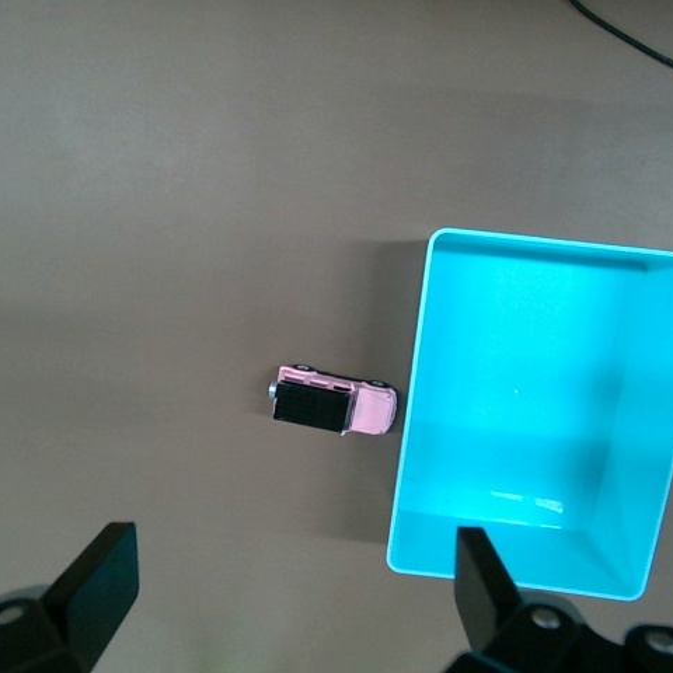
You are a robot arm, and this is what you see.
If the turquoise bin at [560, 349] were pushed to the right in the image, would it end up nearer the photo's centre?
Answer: no
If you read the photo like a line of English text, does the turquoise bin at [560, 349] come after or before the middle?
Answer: after
